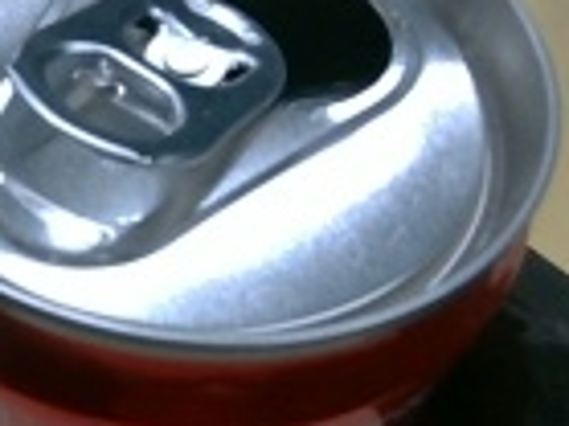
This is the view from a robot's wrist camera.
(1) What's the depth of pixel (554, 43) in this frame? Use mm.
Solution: roughly 292mm
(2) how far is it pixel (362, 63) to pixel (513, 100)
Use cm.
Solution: roughly 1.3cm
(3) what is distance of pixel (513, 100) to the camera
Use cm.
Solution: roughly 8.3cm
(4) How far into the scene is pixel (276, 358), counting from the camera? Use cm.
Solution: roughly 6.1cm
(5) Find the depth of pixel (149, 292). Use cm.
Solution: roughly 6.4cm
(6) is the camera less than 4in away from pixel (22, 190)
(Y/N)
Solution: Y
